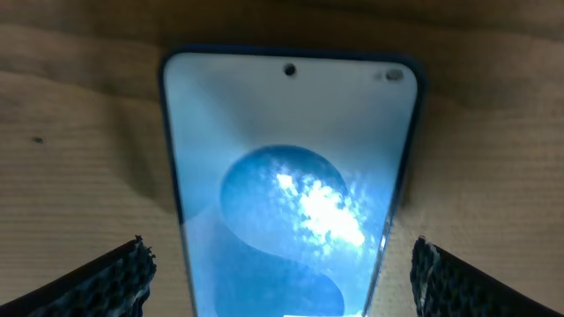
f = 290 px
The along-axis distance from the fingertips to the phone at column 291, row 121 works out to 1.2 cm.
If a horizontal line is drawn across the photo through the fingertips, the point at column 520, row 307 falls below it.
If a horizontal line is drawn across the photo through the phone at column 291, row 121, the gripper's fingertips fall below it.
